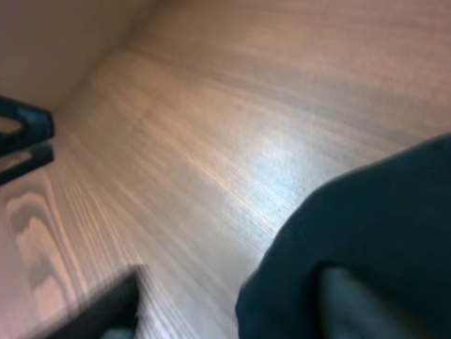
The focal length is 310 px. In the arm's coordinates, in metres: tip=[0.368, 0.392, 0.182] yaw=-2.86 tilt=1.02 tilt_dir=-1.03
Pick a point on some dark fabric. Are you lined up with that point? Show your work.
Dark fabric: at (428, 221)
Where the gripper would land if lowered vertically: (335, 323)
Offset right in the picture ≈ 0.085 m
Offset up in the picture ≈ 0.071 m
Picture right, in the arm's axes = (cos(yaw), sin(yaw)) = (cos(-2.86), sin(-2.86)) = (-0.961, -0.278)
Picture up, in the arm's axes = (-sin(yaw), cos(yaw)) = (0.278, -0.961)
Move = offset right · picture right + offset up · picture up = 0.085 · (-0.961, -0.278) + 0.071 · (0.278, -0.961) = (-0.062, -0.092) m
Target = tip + move = (0.368, 0.392) + (-0.062, -0.092) = (0.306, 0.300) m
Length of the move = √((-0.062)² + (-0.092)²) = 0.111 m
Lined up (within 0.02 m)? 0.111 ≥ 0.02, so no
